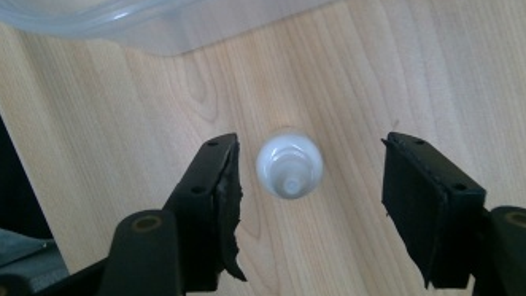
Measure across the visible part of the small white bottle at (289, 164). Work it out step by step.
True size ≈ 2.9 cm
Endpoints: (266, 188), (312, 142)
Size in pixels = √((312 - 266)² + (188 - 142)²) = 65 px
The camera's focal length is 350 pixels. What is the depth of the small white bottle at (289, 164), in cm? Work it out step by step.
Depth = focal length × true size / size in pixels = 350 × 2.9 / 65 = 15.6 cm
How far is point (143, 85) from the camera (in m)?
0.201
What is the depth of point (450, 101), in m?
0.204
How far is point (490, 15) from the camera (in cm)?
19.9
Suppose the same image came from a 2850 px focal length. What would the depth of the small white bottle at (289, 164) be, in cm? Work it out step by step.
Depth = focal length × true size / size in pixels = 2850 × 2.9 / 65 = 127.2 cm
